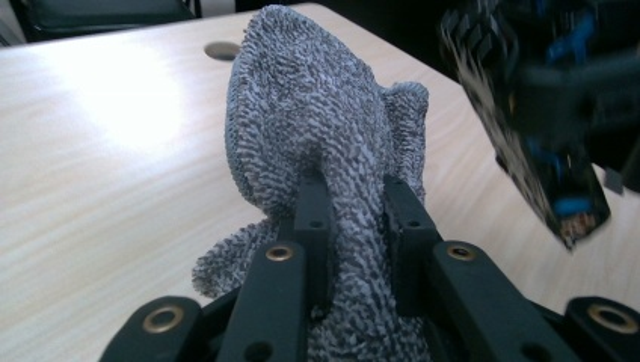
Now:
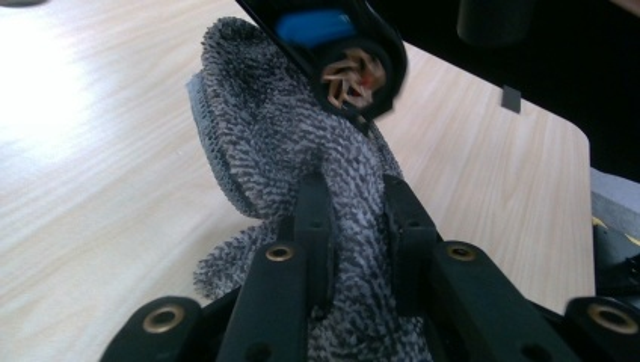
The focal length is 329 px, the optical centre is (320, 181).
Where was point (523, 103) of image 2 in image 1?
[625, 188]
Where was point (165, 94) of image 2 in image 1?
hidden
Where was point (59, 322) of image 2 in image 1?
hidden
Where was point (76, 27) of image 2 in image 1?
hidden
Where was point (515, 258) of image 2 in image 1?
hidden
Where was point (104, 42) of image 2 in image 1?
hidden
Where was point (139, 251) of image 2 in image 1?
hidden
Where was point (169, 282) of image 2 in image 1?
hidden
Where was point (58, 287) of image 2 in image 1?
hidden
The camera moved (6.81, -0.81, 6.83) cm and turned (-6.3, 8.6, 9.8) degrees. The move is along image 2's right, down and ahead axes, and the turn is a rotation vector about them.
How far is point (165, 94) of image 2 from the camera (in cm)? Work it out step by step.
Same point in image 1: hidden, so can't triangulate
Depth by eye: about 24.9 cm
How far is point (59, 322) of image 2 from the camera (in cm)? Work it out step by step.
Same point in image 1: hidden, so can't triangulate
Depth by eye: about 14.4 cm
